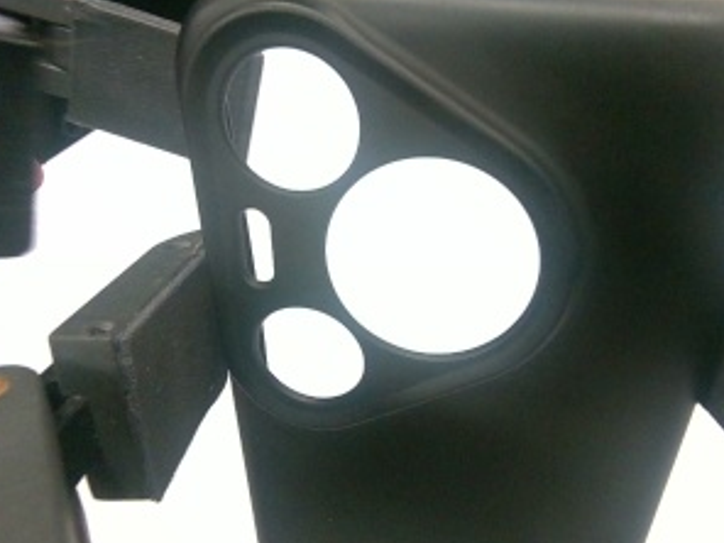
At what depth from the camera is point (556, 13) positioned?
0.208 ft

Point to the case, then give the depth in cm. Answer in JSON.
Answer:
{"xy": [573, 218], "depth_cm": 7.1}

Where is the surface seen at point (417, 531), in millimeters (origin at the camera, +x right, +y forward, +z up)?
(10, 98, -48)

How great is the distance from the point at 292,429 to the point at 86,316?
1.51 inches

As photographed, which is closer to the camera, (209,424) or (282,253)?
(282,253)

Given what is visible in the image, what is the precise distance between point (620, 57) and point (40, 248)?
38.3 centimetres

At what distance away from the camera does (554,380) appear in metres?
0.081

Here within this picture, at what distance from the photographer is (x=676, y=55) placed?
6.1 centimetres

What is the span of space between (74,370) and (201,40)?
47 mm

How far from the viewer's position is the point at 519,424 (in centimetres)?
8.4

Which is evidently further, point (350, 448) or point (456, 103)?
point (350, 448)

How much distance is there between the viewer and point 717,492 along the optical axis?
15.6 cm

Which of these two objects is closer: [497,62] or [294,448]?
[497,62]

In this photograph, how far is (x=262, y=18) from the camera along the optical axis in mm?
70

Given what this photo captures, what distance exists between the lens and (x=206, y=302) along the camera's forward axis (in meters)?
0.088

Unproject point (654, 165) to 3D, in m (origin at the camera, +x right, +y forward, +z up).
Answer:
(0.039, 0.067, 0.014)

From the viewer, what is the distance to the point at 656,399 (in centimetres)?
8.0

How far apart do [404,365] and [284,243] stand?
0.027m
